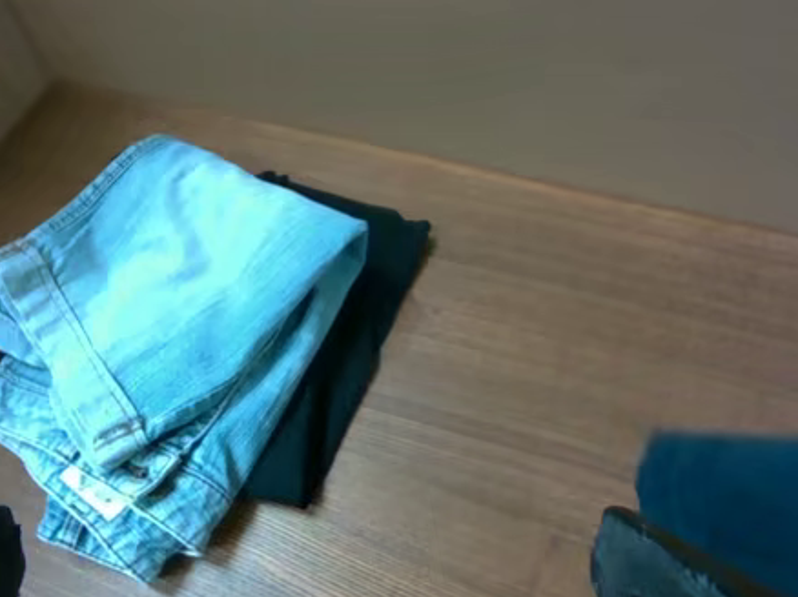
* **the garment at column 172, row 288 L/R:** Left.
* **the garment at column 172, row 288 range from camera:** 42.3 centimetres.
